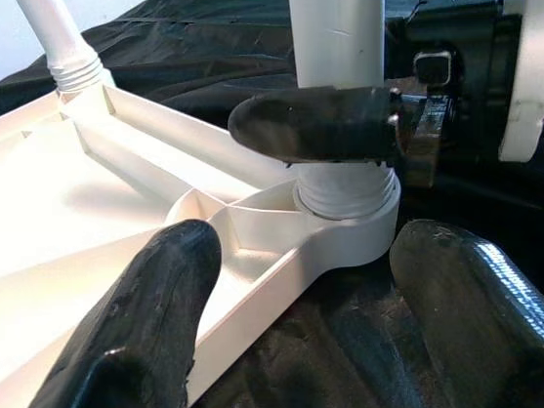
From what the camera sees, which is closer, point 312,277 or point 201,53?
point 312,277

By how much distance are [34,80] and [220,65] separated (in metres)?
0.19

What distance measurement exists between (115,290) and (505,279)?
0.07 metres

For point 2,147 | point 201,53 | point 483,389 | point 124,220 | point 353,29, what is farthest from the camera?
point 201,53

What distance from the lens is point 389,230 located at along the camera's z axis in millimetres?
198

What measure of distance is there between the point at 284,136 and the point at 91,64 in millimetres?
290

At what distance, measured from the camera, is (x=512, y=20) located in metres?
0.12

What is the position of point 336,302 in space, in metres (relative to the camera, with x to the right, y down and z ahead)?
(0.032, 0.048, 0.193)

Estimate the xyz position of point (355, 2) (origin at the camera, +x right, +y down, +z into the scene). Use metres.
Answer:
(0.029, -0.069, 0.136)

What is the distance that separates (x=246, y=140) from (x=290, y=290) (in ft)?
0.25

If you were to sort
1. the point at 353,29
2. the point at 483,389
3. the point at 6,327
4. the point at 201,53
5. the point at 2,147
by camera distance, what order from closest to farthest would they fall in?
the point at 483,389 → the point at 353,29 → the point at 6,327 → the point at 2,147 → the point at 201,53

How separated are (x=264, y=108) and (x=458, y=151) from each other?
7.4cm

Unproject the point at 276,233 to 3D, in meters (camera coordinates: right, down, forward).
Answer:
(0.003, 0.015, 0.200)

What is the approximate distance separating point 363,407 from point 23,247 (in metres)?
0.21

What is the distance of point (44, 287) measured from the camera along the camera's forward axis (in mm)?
196

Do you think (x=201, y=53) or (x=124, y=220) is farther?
(x=201, y=53)

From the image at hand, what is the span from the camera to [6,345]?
0.18m

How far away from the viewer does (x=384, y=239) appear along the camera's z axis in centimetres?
19.8

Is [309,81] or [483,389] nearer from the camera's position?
[483,389]

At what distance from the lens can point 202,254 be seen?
0.09m

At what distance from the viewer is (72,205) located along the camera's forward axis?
26.7 centimetres

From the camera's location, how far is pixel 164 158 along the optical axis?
0.987ft

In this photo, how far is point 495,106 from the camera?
0.423ft
